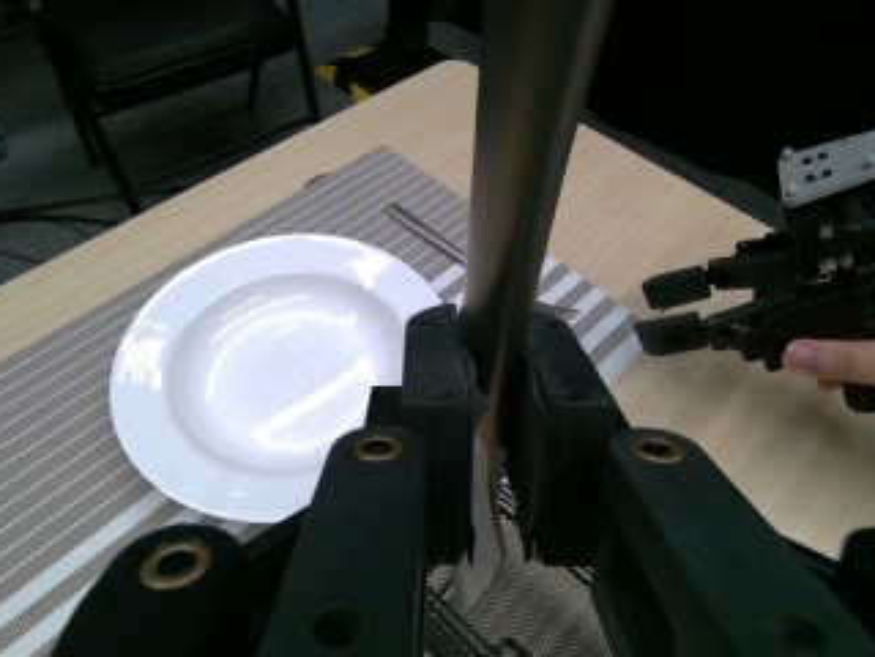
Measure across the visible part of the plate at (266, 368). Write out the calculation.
Real span ≈ 20.6 cm
Edges: (162, 488), (349, 239)
Span in pixels = sqrt((349 - 162)^2 + (488 - 239)^2) = 311 px
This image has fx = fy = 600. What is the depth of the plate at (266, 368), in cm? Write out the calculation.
Distance = focal length * real span / span in pixels = 600 * 20.6 / 311 = 39.7 cm
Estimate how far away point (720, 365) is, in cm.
42.5
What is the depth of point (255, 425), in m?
0.37
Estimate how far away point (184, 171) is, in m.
1.41
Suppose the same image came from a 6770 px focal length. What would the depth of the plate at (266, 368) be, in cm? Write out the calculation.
Distance = focal length * real span / span in pixels = 6770 * 20.6 / 311 = 448.4 cm
